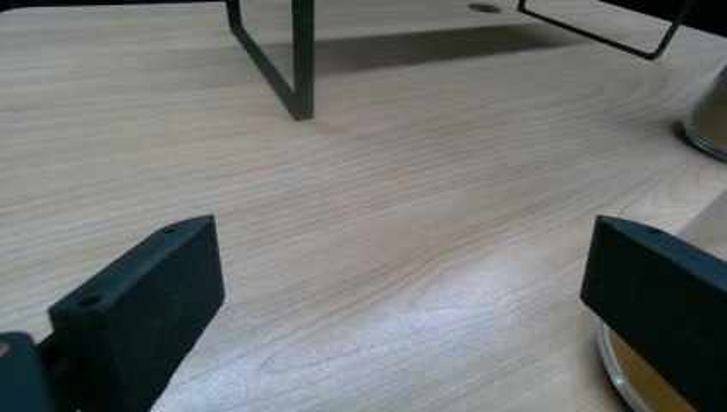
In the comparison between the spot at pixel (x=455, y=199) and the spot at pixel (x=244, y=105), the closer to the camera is the spot at pixel (x=455, y=199).
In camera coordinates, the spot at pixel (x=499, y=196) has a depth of 15.8 cm.
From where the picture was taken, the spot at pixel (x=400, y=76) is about 25.2 cm away.
